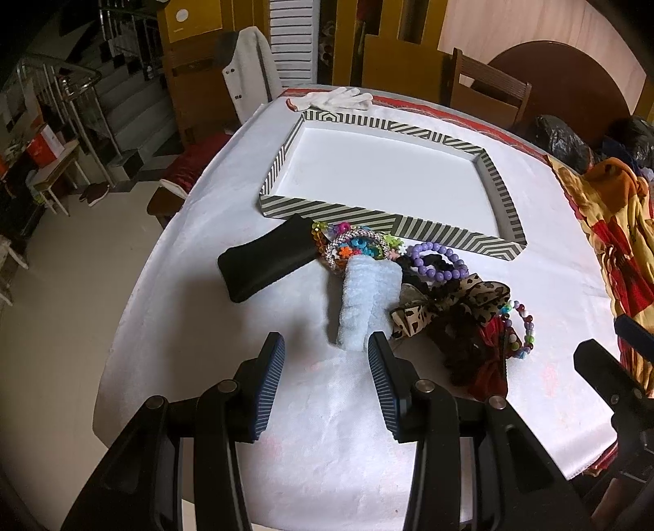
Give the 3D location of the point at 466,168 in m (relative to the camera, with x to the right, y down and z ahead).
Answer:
(0.242, -0.186, 0.364)

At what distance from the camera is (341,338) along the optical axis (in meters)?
0.196

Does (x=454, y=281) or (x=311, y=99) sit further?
(x=311, y=99)

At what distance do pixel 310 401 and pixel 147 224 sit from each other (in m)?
1.576

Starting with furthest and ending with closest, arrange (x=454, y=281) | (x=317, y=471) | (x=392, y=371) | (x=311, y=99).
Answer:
(x=311, y=99) → (x=454, y=281) → (x=317, y=471) → (x=392, y=371)

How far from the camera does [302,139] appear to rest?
1.206 feet

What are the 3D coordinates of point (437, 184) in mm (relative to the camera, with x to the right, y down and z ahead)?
(164, -134, 331)

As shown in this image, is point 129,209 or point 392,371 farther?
point 129,209

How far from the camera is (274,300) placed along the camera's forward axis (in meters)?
0.235

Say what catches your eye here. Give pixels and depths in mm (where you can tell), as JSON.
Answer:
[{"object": "purple bead bracelet", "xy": [437, 261]}, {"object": "white glove", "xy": [339, 97], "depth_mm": 460}, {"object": "striped tray", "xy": [368, 216], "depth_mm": 255}, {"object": "light blue fuzzy roll", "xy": [363, 302], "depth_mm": 198}, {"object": "black pouch", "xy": [266, 258], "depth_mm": 228}, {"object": "leopard bow", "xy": [449, 304], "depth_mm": 219}]

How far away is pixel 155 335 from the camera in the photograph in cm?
20.8

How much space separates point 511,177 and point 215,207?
0.536 m

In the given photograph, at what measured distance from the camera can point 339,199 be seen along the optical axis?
302mm

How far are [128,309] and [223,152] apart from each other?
299mm

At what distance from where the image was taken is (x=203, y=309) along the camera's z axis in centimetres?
22.6

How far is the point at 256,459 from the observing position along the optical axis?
0.163 meters

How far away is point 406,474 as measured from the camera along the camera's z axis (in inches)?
6.24

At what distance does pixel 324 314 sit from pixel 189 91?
1.084 metres
